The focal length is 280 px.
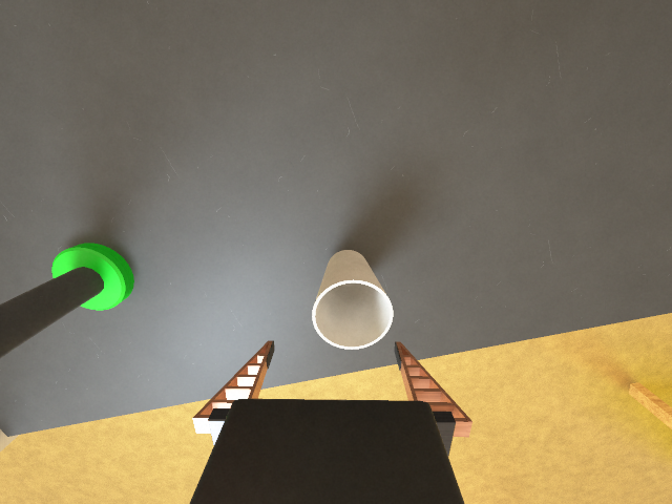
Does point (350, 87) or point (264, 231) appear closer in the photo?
point (350, 87)

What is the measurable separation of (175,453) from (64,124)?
6.060 ft

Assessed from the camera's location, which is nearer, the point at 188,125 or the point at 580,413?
the point at 188,125

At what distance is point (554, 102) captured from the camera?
0.302 m

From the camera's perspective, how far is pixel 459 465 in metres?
1.579

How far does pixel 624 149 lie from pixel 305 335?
45.9 centimetres

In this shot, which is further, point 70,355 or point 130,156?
point 70,355

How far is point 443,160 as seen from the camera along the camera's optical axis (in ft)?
1.058

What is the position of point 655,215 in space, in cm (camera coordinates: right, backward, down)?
(40.2, -34.7, -4.6)

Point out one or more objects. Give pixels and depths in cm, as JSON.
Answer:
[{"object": "cup", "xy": [351, 303], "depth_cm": 34.1}]

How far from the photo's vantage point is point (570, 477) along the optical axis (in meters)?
1.620

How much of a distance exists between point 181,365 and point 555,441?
6.566ft

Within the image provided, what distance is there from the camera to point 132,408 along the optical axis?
1.504 feet

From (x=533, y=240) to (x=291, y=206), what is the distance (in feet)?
1.034

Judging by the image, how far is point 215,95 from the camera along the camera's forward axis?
29.8 cm

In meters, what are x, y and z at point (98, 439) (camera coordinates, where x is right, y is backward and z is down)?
(-1.282, -1.488, 1.010)

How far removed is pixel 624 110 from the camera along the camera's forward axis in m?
0.305

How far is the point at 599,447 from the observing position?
153.2cm
